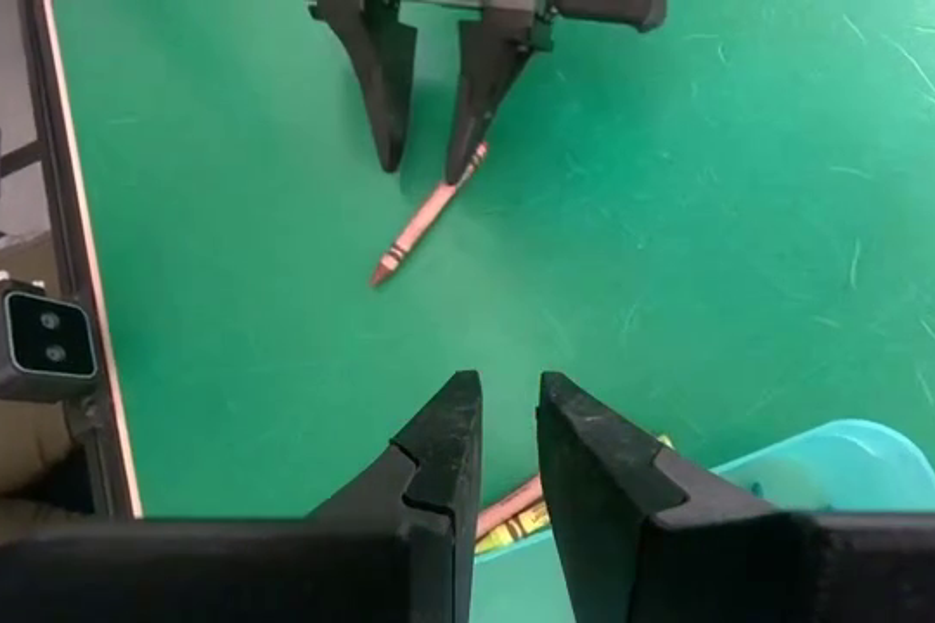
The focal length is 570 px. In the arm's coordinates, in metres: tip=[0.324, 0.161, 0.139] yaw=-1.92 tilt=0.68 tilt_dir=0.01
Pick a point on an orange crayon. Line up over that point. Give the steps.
Orange crayon: pixel (509, 506)
Where the gripper would land: (580, 435)
Offset right in the image ≈ -0.030 m
Offset up in the image ≈ -0.028 m
Image right, in the arm's axes = (cos(yaw), sin(yaw)) = (cos(-1.92), sin(-1.92)) = (-0.342, -0.940)
Image up, in the arm's axes = (-sin(yaw), cos(yaw)) = (0.940, -0.342)
Move = offset right × image right + offset up × image up = -0.030 × (-0.342, -0.940) + (-0.028) × (0.940, -0.342) = (-0.016, 0.038) m
Goal = tip + move = (0.324, 0.161) + (-0.016, 0.038) = (0.308, 0.199) m
Length of the move = √((-0.016)² + 0.038²) = 0.041 m
Lined up already (within 0.02 m)? 0.041 ≥ 0.02, so no
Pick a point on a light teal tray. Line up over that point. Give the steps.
Light teal tray: pixel (816, 476)
Where the gripper would land: (580, 435)
Offset right in the image ≈ 0.089 m
Offset up in the image ≈ -0.017 m
Image right, in the arm's axes = (cos(yaw), sin(yaw)) = (cos(-1.92), sin(-1.92)) = (-0.342, -0.940)
Image up, in the arm's axes = (-sin(yaw), cos(yaw)) = (0.940, -0.342)
Move = offset right × image right + offset up × image up = 0.089 × (-0.342, -0.940) + (-0.017) × (0.940, -0.342) = (-0.046, -0.078) m
Goal = tip + move = (0.324, 0.161) + (-0.046, -0.078) = (0.278, 0.083) m
Length of the move = √((-0.046)² + (-0.078)²) = 0.091 m
Lined up already (within 0.02 m)? 0.091 ≥ 0.02, so no
